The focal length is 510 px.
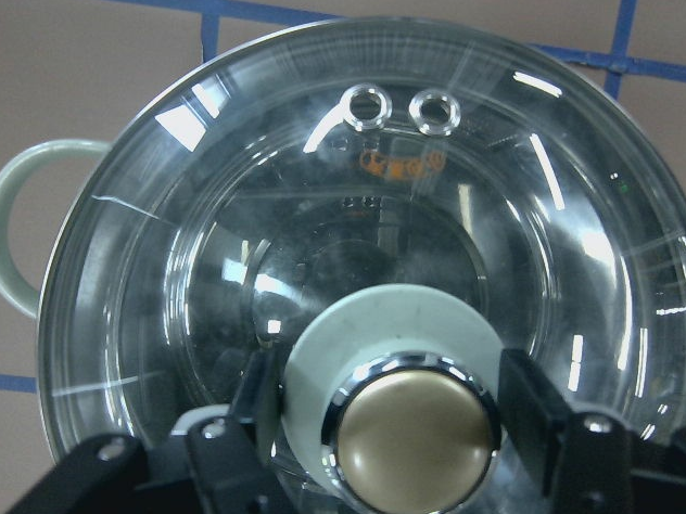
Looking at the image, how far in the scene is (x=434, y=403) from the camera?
0.391 feet

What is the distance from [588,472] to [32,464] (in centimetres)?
34.9

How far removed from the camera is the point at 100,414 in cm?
17.9

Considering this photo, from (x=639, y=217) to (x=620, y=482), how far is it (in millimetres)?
118

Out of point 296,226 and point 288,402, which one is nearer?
point 288,402

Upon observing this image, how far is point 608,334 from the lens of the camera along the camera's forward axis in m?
0.186

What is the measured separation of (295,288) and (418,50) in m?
0.094

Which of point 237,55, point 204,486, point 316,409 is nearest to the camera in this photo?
point 204,486

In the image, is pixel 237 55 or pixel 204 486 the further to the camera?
pixel 237 55

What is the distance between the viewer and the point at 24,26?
0.949ft

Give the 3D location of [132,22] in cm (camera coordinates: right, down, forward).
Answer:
(-12.0, -13.4, 29.0)

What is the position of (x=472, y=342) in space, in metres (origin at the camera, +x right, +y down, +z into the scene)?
(0.036, 0.023, 0.139)

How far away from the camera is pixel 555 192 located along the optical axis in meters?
0.179

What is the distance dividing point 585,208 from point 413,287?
80mm

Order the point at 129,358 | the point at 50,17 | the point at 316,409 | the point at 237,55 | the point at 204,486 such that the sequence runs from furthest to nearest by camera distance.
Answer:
the point at 50,17, the point at 129,358, the point at 237,55, the point at 316,409, the point at 204,486

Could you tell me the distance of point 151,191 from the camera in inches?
6.66

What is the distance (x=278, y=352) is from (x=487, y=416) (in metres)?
0.064

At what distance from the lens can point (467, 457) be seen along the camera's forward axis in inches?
4.69

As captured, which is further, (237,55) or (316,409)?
(237,55)

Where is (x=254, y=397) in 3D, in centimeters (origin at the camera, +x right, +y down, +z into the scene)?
(-2.1, 3.4, 12.4)

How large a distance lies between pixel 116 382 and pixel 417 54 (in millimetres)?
152

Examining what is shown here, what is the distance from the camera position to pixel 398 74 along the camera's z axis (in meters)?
0.165

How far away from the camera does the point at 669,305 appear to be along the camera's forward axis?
177 millimetres
